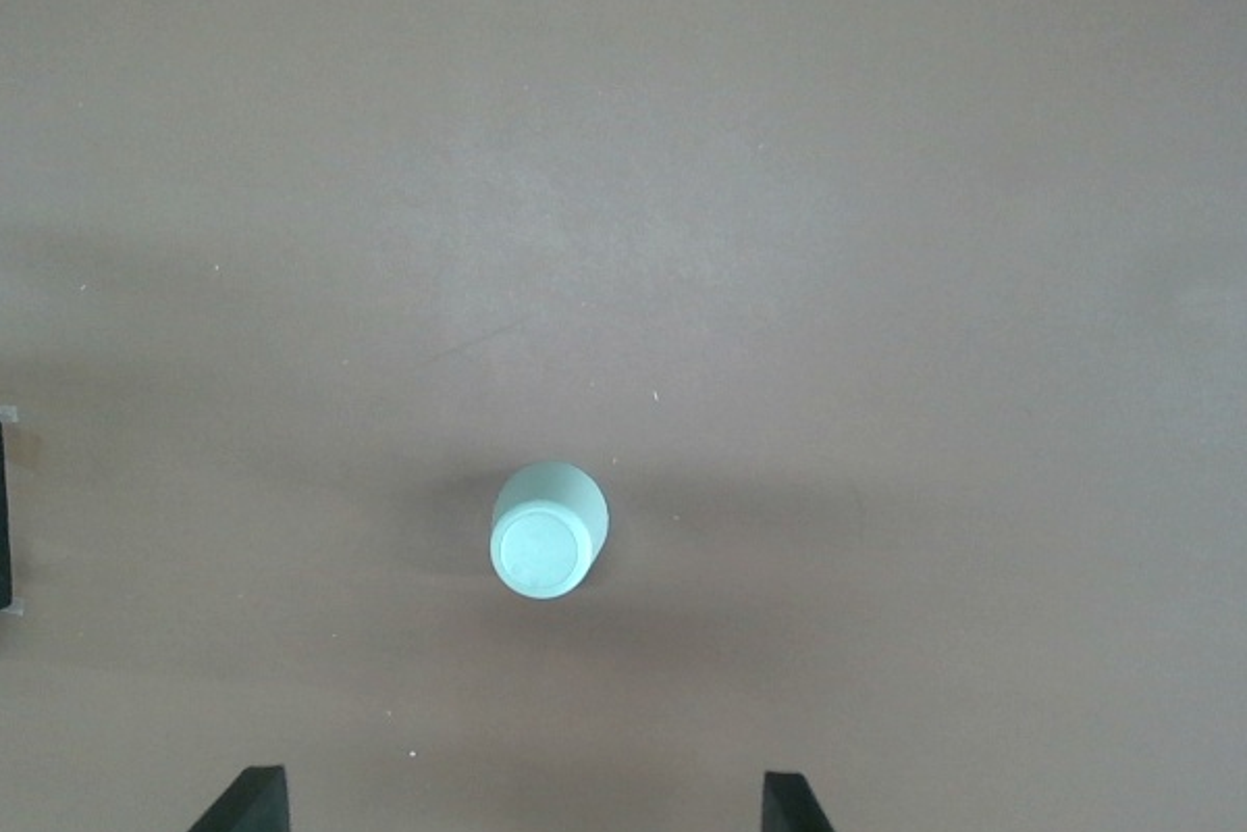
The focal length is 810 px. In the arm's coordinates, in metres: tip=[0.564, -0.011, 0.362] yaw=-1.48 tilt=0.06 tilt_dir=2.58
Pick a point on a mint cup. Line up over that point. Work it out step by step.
Mint cup: pixel (547, 533)
Where the gripper would land: (579, 525)
Offset right in the picture ≈ -0.017 m
Offset up in the picture ≈ -0.003 m
Picture right, in the arm's axes = (cos(yaw), sin(yaw)) = (cos(-1.48), sin(-1.48)) = (0.091, -0.996)
Picture up, in the arm's axes = (-sin(yaw), cos(yaw)) = (0.996, 0.091)
Move = offset right · picture right + offset up · picture up = -0.017 · (0.091, -0.996) + (-0.003) · (0.996, 0.091) = (-0.005, 0.017) m
Goal = tip + move = (0.564, -0.011) + (-0.005, 0.017) = (0.559, 0.006) m
Distance to move = √((-0.005)² + 0.017²) = 0.018 m
Lined up before the move (within 0.02 m)? 0.018 < 0.02, so yes
